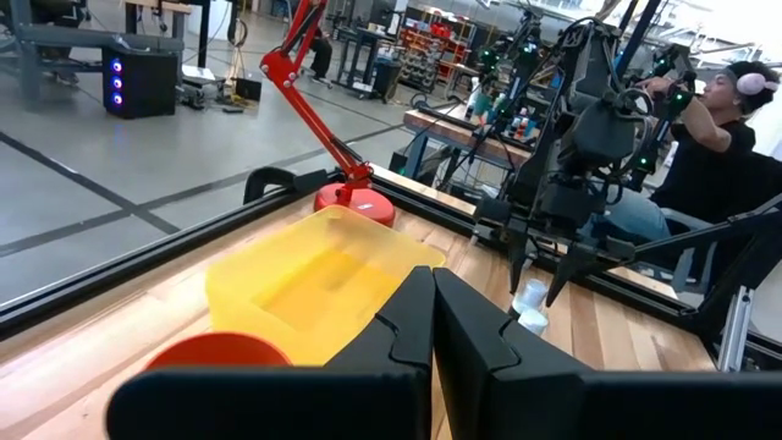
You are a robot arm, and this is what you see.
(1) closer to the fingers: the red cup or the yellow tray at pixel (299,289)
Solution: red cup
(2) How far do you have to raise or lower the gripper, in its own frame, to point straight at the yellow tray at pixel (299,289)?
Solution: 19.3 cm down
